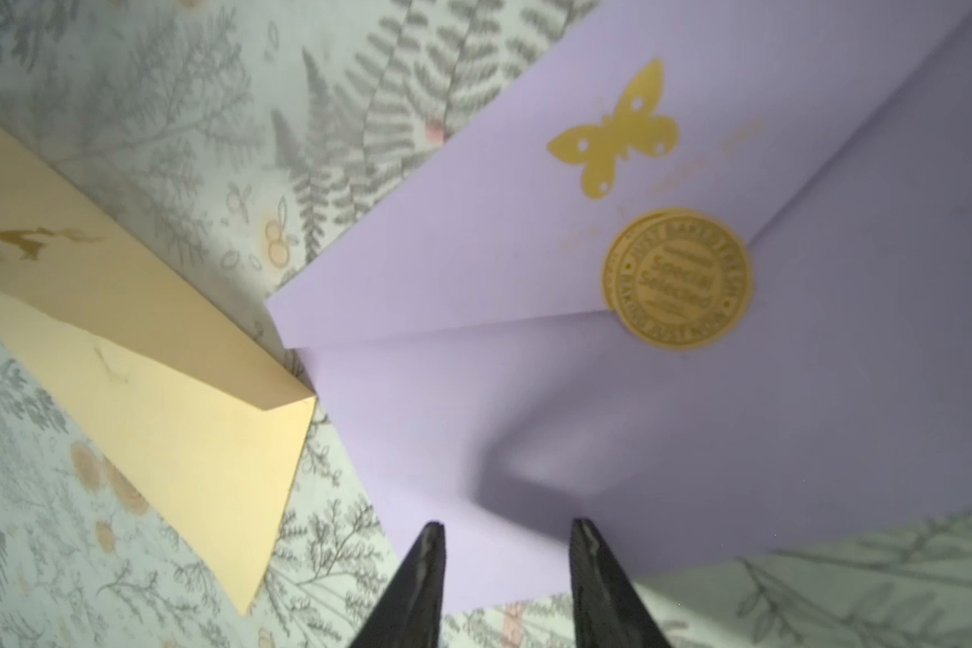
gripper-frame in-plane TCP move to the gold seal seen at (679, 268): 34 mm right and 63 mm up
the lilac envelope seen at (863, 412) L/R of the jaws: Right
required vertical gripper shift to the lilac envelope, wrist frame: 43 mm up
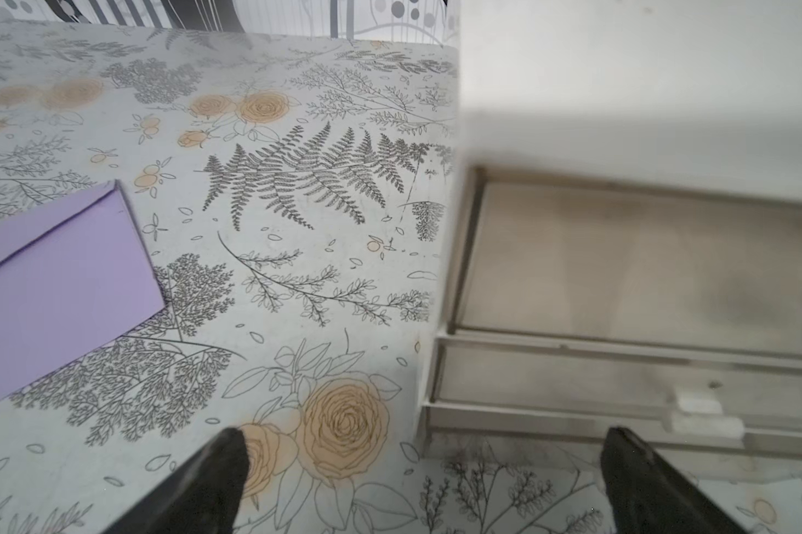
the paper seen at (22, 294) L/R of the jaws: Left
